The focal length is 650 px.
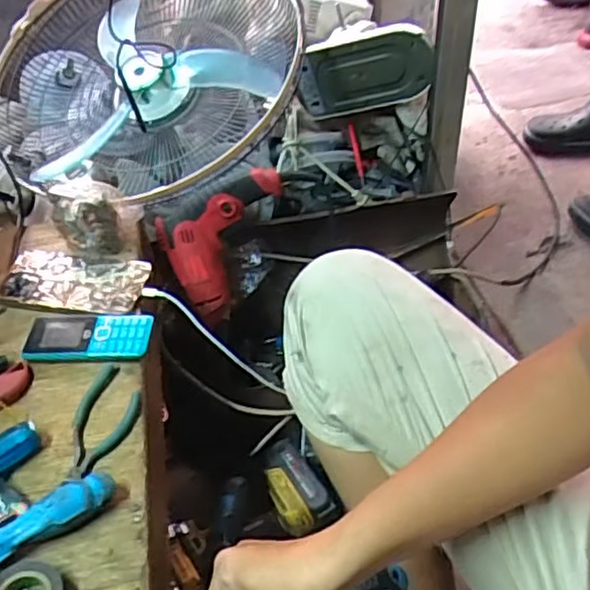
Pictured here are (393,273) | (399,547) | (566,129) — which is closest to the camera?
(399,547)

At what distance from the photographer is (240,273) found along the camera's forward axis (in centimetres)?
92.0

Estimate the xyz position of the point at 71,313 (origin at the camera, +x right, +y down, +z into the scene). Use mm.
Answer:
(-235, 20, 688)

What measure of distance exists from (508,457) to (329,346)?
16.5cm

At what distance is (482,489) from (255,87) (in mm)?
598

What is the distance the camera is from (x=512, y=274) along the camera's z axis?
46.19 inches

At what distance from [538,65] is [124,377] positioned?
64.28 inches

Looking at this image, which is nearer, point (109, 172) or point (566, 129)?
point (109, 172)

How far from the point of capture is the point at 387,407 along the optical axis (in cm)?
51.6

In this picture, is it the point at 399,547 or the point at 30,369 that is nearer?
the point at 399,547

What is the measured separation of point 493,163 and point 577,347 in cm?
107.3

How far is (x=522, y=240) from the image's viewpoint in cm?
122.3

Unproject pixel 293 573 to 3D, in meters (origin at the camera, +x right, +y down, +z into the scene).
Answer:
(-0.001, 0.186, 0.443)

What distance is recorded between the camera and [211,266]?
0.85 metres

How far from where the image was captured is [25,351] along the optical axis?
0.65 meters

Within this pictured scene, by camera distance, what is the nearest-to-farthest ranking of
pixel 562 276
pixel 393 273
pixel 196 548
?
pixel 393 273 → pixel 196 548 → pixel 562 276

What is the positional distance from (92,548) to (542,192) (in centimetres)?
114.0

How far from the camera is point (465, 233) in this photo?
39.99 inches

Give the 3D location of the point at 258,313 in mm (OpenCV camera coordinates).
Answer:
(-56, 27, 993)

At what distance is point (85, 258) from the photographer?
0.75 m

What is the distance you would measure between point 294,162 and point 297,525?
0.49 meters

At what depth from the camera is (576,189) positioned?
1362mm

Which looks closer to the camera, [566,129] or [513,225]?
[513,225]
